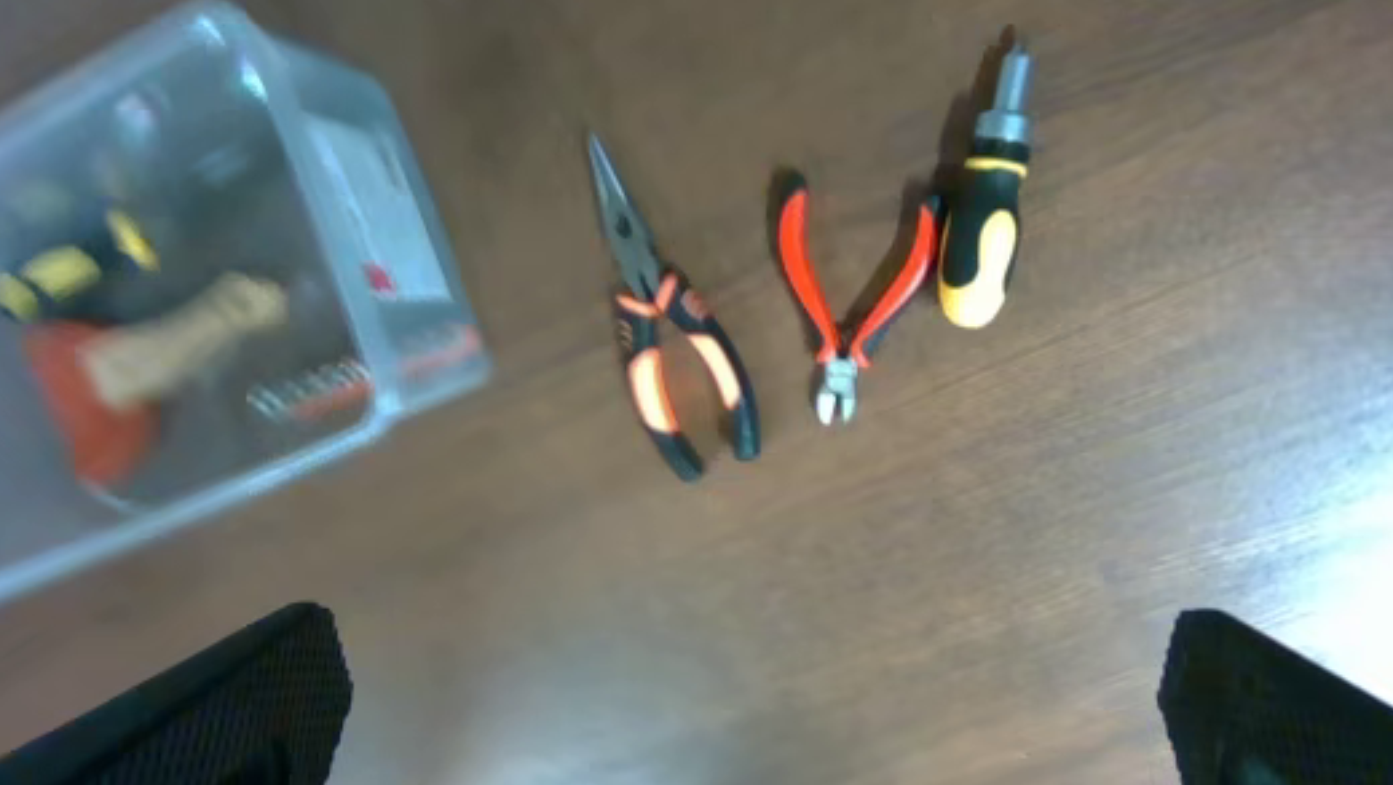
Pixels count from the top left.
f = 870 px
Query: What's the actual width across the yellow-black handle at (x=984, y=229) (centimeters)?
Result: 2.8
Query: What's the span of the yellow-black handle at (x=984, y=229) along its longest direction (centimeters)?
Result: 7.3
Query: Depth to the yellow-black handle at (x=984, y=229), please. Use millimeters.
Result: 345
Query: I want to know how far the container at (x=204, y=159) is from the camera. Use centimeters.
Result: 46.7
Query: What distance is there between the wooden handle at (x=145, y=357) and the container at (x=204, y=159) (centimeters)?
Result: 11.2
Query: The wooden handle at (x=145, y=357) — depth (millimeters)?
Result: 468
